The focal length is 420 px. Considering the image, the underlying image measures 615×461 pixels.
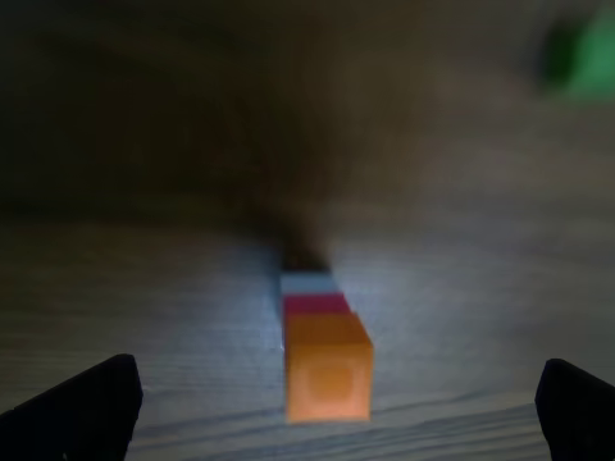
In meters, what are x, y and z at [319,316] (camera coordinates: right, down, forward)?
(0.005, 0.032, 0.156)

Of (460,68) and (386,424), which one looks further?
(386,424)

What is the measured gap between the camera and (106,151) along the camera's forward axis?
0.605 ft

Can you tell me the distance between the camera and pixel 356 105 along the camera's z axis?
0.19 metres

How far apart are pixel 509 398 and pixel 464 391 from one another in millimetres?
29

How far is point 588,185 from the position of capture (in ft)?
0.68

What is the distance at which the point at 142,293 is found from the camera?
19.8 centimetres

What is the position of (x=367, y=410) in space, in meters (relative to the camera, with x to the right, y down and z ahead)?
(0.019, 0.058, 0.132)

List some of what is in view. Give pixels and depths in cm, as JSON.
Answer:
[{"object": "green cube", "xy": [598, 51], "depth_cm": 17.2}, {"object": "orange cube", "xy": [326, 369], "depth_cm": 13.0}, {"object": "red cube", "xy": [315, 305], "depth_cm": 16.6}]

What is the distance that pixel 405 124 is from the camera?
19.2 cm

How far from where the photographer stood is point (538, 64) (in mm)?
192

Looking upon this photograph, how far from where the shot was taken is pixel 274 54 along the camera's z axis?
0.598 ft

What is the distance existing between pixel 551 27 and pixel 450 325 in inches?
6.11

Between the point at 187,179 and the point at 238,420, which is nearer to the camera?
the point at 187,179

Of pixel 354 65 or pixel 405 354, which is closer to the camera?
pixel 354 65

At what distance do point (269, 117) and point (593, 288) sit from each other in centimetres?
19.7

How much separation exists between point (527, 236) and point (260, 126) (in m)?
0.15

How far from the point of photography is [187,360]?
0.675 ft
